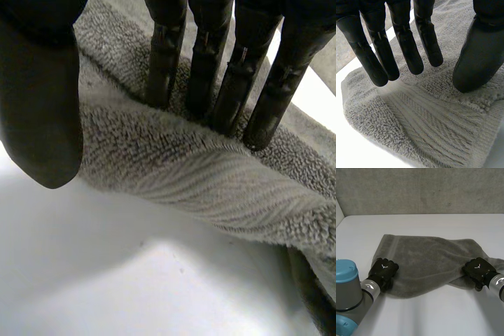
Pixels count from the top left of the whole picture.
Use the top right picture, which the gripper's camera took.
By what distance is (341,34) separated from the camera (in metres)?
0.577

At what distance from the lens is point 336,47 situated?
1.891 ft

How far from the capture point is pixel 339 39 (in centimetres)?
57.7

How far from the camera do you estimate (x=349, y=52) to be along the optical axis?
60.9 centimetres

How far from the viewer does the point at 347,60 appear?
0.609 meters

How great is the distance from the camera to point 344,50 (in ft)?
1.958
